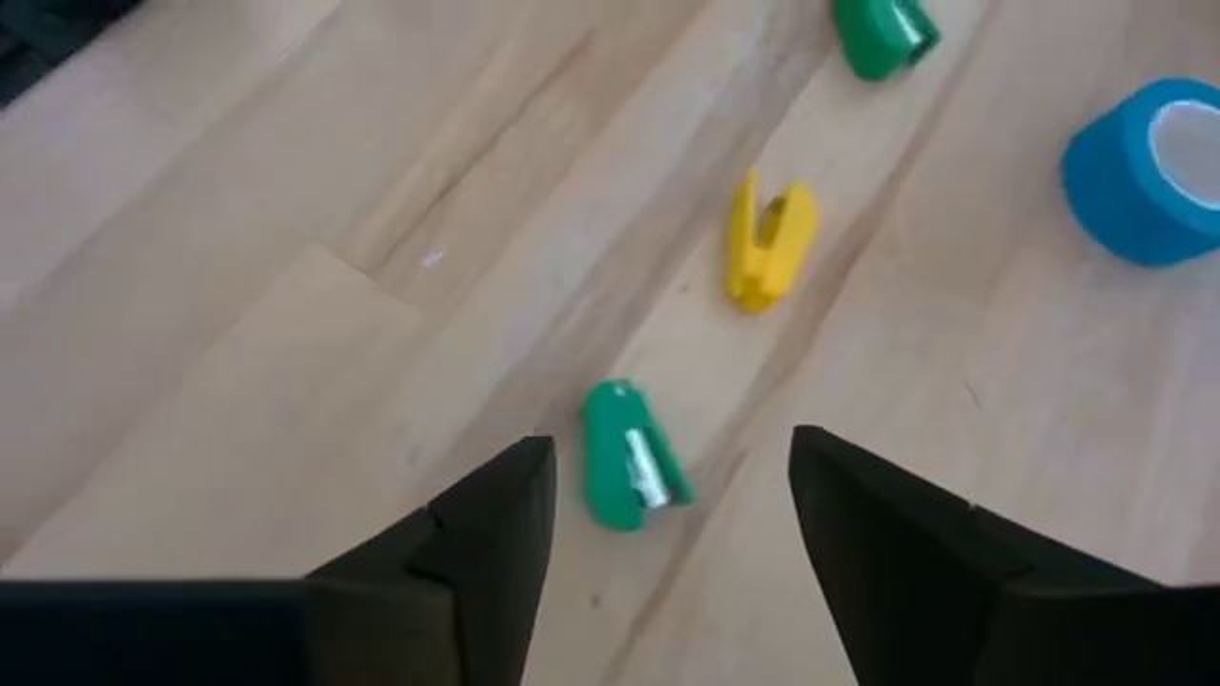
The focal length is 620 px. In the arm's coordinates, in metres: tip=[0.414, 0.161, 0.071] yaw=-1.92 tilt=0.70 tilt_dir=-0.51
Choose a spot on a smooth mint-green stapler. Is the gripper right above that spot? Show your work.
Smooth mint-green stapler: pixel (637, 483)
Where the gripper would land: (622, 485)
Gap right in the picture: about 0.004 m
Gap up in the picture: about 0.001 m
Picture right, in the arm's axes = (cos(yaw), sin(yaw)) = (cos(-1.92), sin(-1.92)) = (-0.342, -0.940)
Picture up, in the arm's axes = (-sin(yaw), cos(yaw)) = (0.940, -0.342)
Move = gap right * picture right + gap up * picture up = 0.004 * (-0.342, -0.940) + 0.001 * (0.940, -0.342) = (0.000, -0.004) m
Target = tip + move = (0.414, 0.161) + (0.000, -0.004) = (0.414, 0.157) m
Distance to move = sqrt(0.000^2 + (-0.004)^2) = 0.004 m
Lined up (within 0.02 m)? 0.004 < 0.02, so yes
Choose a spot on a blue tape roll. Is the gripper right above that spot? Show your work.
Blue tape roll: pixel (1140, 193)
Where the gripper would land: (622, 485)
Gap right in the picture: about 0.175 m
Gap up in the picture: about 0.099 m
Picture right, in the arm's axes = (cos(yaw), sin(yaw)) = (cos(-1.92), sin(-1.92)) = (-0.342, -0.940)
Picture up, in the arm's axes = (-sin(yaw), cos(yaw)) = (0.940, -0.342)
Move = gap right * picture right + gap up * picture up = 0.175 * (-0.342, -0.940) + 0.099 * (0.940, -0.342) = (0.033, -0.198) m
Target = tip + move = (0.414, 0.161) + (0.033, -0.198) = (0.447, -0.037) m
Distance to move = sqrt(0.033^2 + (-0.198)^2) = 0.201 m
Lined up (within 0.02 m)? 0.201 >= 0.02, so no
